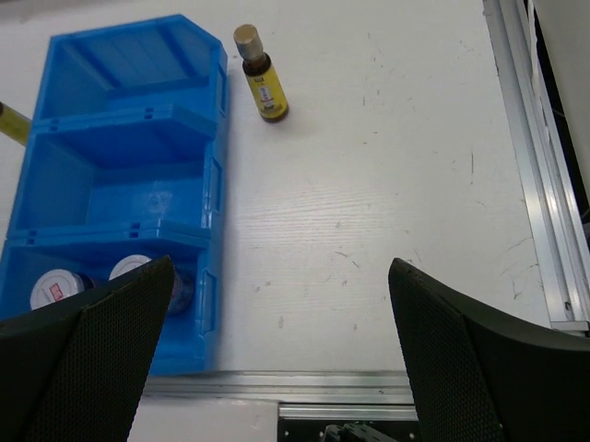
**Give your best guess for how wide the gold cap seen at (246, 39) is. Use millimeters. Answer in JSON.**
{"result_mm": 26}

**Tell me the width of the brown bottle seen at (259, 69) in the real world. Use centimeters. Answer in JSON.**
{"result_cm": 3.4}

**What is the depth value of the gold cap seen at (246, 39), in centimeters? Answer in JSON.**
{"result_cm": 40.0}

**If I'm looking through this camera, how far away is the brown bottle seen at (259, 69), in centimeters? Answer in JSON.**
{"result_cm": 44.0}

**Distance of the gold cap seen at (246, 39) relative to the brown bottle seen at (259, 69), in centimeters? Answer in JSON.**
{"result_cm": 4.5}

